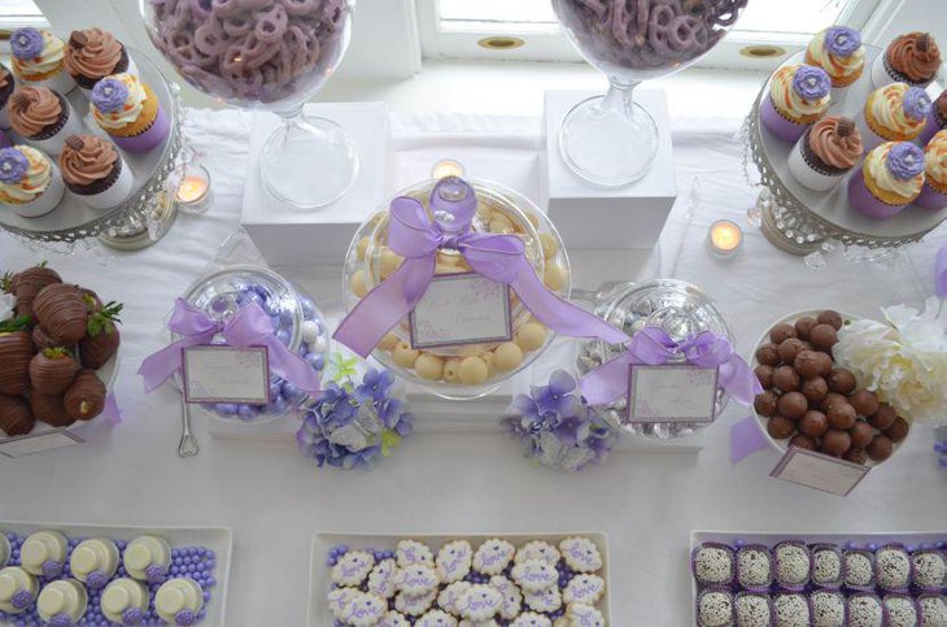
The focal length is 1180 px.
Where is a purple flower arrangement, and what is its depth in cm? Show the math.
Location: (354, 418)
Edges: (313, 458), (393, 381)
Apparent size = sqrt((393 - 313)^2 + (458 - 381)^2) = 111 px
Real size ≈ 11.2 cm
Depth = focal length * real size / apparent size = 1180 * 11.2 / 111 = 119.1 cm
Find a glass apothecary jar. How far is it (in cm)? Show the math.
Location: (470, 356)
Edges: (400, 374), (529, 203)
Apparent size = sqrt((529 - 400)^2 + (374 - 203)^2) = 214 px
Real size ≈ 20.1 cm
Depth = focal length * real size / apparent size = 1180 * 20.1 / 214 = 110.8 cm
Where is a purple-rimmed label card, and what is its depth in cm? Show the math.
Location: (462, 312)
Edges: (409, 322), (509, 304)
Apparent size = sqrt((509 - 409)^2 + (322 - 304)^2) = 102 px
Real size ≈ 9.0 cm
Depth = focal length * real size / apparent size = 1180 * 9.0 / 102 = 104.1 cm
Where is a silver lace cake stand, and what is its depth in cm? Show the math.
Location: (830, 208)
Edges: (750, 112), (880, 249)
Apparent size = sqrt((880 - 750)^2 + (249 - 112)^2) = 189 px
Real size ≈ 18.4 cm
Depth = focal length * real size / apparent size = 1180 * 18.4 / 189 = 114.9 cm
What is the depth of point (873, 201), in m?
1.116
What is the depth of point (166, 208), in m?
1.324
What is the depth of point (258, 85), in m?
1.055
